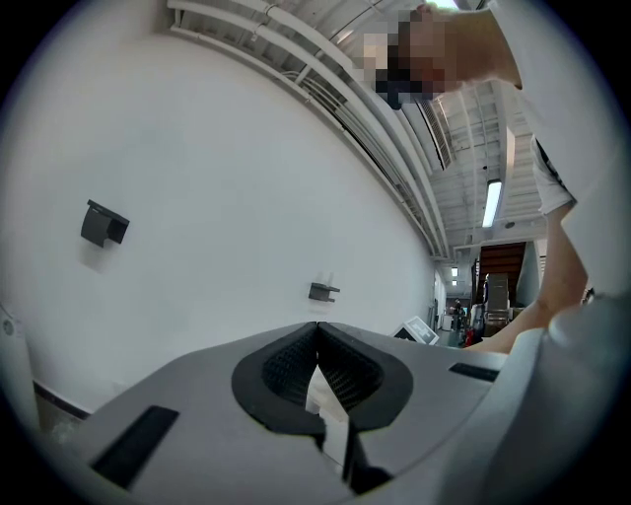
How much further from the lens than the spot at pixel (222, 253) is the spot at pixel (356, 225)?
Options: 5913 mm | 1479 mm | 740 mm | 2958 mm
=> 740 mm
How far from the camera would you say the spot at pixel (242, 168) is?
Options: 367 mm | 747 mm
=> 747 mm
Compare the depth of the spot at pixel (410, 184) and the spot at pixel (229, 333); which is closer to the camera?
Options: the spot at pixel (410, 184) | the spot at pixel (229, 333)
=> the spot at pixel (229, 333)
For the spot at pixel (224, 150) and the spot at pixel (344, 194), which is farther from the camera?
Options: the spot at pixel (224, 150) | the spot at pixel (344, 194)
=> the spot at pixel (344, 194)
So how far is the spot at pixel (229, 333) from the spot at pixel (356, 225)?
Options: 719 mm | 1320 mm
=> 1320 mm
The spot at pixel (242, 168) to the spot at pixel (224, 150), how far?
Options: 153 mm | 70 mm
=> 153 mm
